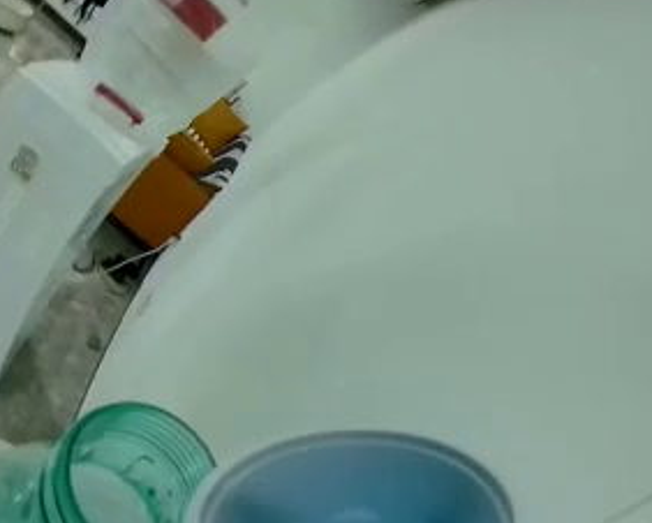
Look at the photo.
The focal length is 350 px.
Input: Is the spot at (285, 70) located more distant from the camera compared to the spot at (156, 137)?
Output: Yes.
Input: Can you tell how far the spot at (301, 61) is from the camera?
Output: 321.8cm.
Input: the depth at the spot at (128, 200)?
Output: 165.4cm.
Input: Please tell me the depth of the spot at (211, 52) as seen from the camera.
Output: 60.8cm.
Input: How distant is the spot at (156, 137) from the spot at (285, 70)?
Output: 295.9cm.
